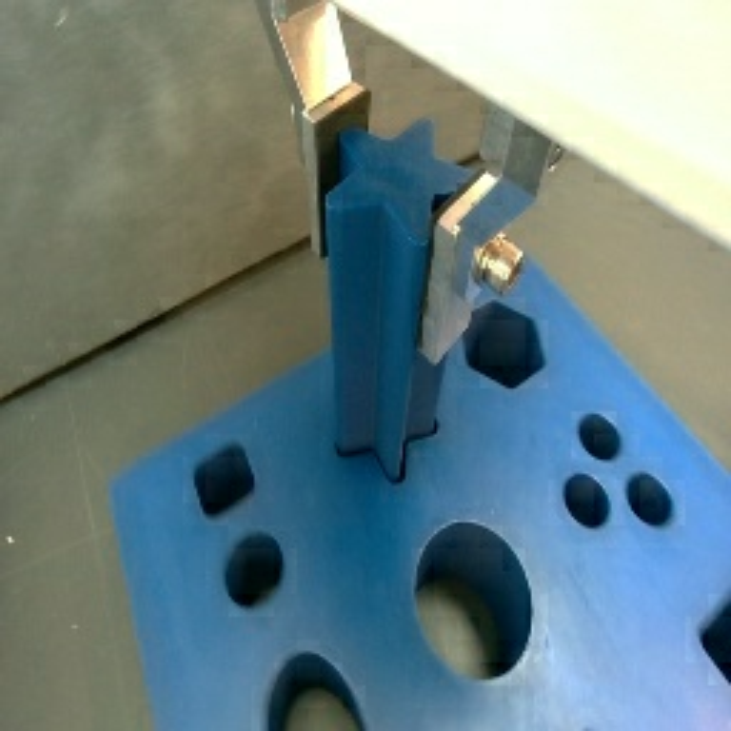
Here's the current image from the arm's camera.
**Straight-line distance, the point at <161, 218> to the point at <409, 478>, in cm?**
Around 21.2 cm.

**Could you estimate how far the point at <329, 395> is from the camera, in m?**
Depth: 0.208 m.

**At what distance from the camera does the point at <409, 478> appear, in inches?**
7.4 in or so.

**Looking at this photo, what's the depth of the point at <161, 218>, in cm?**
Somewhere near 29.1 cm.

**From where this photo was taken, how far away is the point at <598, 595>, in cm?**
Maybe 16.5 cm.

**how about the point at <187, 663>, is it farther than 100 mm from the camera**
yes

